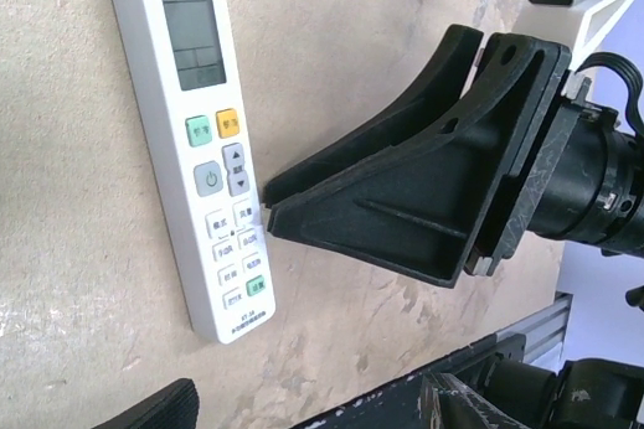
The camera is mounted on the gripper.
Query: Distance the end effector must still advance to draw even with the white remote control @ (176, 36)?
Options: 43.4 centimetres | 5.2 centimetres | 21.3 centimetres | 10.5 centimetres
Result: 10.5 centimetres
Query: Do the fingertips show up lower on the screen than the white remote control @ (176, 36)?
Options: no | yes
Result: yes
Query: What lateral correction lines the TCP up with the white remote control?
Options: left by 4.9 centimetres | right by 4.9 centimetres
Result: left by 4.9 centimetres
